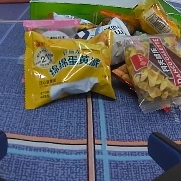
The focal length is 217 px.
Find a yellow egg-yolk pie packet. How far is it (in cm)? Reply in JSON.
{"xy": [67, 71], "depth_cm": 23.6}
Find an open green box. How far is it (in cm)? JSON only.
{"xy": [61, 4], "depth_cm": 34.1}
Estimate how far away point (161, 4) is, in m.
0.441
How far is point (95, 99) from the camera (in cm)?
25.7
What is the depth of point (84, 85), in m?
0.241
